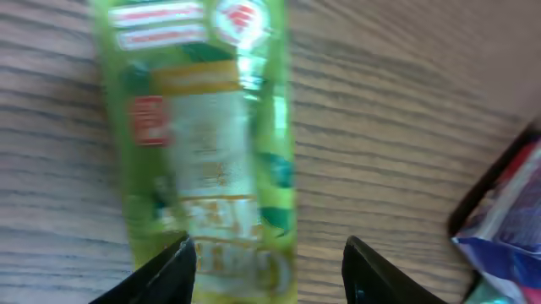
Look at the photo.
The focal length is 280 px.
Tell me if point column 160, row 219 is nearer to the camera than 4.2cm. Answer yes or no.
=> No.
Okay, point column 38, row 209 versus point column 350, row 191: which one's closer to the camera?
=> Point column 38, row 209.
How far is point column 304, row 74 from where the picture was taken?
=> Around 13.8cm.
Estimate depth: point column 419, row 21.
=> Around 15.9cm.
